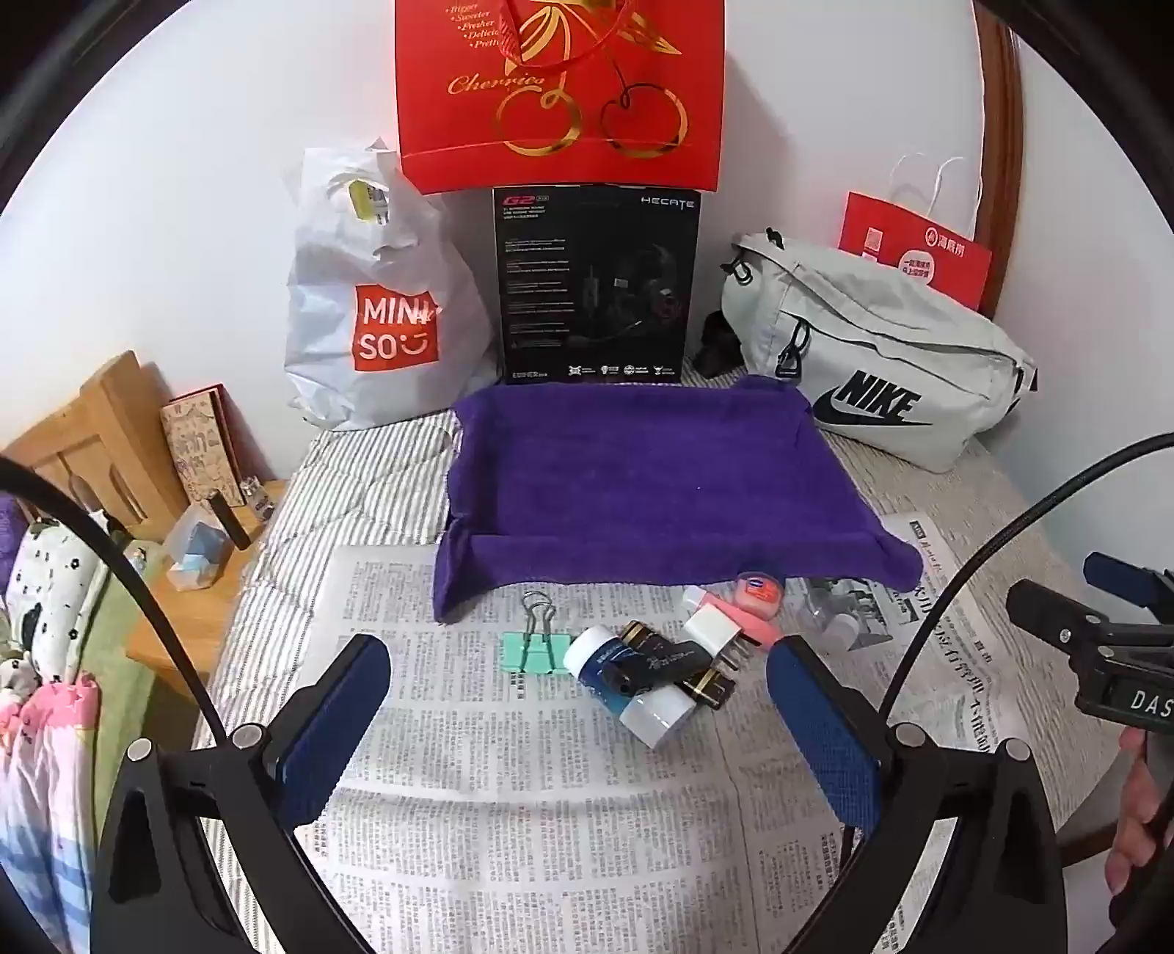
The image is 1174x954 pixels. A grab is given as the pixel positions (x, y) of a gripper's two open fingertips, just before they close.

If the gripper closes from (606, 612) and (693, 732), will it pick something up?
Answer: Yes

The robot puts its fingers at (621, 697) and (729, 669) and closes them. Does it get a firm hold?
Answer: No

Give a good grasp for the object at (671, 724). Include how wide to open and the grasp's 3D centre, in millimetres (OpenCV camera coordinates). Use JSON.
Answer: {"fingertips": [[652, 641], [714, 719]], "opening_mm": 61, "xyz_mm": [58, 97, 239]}

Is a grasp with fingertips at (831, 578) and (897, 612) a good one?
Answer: No

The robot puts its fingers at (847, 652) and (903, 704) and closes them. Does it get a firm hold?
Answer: No

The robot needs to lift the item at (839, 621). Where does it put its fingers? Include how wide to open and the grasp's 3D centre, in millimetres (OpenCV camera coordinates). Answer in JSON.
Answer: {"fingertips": [[824, 664], [854, 609]], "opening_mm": 59, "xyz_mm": [182, 88, 268]}

